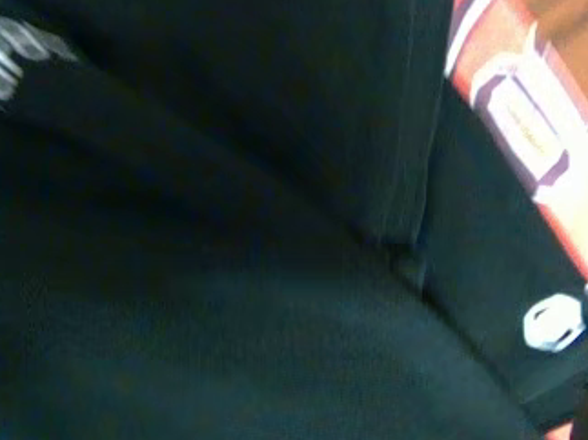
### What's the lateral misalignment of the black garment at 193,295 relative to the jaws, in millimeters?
24 mm to the left

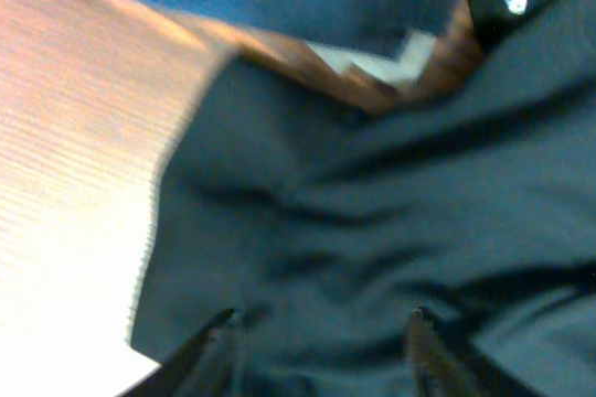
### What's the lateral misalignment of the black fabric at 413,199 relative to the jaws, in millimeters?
52 mm to the right

